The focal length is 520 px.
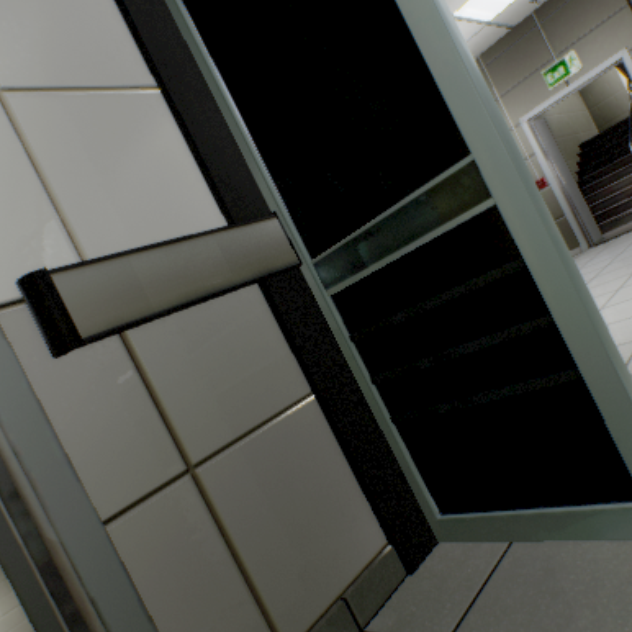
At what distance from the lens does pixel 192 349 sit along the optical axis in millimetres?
1363

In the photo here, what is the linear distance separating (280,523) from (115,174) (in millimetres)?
1000

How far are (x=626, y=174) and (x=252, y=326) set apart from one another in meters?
10.2

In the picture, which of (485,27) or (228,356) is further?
(485,27)

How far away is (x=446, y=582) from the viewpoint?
1.39 meters

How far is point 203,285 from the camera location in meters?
1.38

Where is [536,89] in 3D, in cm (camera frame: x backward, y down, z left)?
(-732, -320, -313)

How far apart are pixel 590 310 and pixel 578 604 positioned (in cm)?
63

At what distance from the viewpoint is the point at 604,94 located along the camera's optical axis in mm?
11989

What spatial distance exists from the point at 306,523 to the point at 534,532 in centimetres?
61

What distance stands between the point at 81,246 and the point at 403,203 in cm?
79

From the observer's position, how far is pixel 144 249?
1316 millimetres

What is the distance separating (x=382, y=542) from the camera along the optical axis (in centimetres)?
153

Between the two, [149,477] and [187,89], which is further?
[187,89]

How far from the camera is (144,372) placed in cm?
127

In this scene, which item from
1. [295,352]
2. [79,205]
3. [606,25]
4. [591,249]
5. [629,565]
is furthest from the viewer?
[591,249]

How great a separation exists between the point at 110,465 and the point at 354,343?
0.77m

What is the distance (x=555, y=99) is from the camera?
7162mm

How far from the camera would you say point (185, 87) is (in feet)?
5.24

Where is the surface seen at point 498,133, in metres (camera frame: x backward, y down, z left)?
(-1.10, -0.39, -0.39)

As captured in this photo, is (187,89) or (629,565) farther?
(187,89)

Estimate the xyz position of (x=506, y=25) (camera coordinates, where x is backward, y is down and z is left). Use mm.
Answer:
(-7121, -3975, -2624)

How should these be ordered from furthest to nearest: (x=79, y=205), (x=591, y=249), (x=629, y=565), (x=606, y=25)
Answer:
(x=591, y=249)
(x=606, y=25)
(x=79, y=205)
(x=629, y=565)
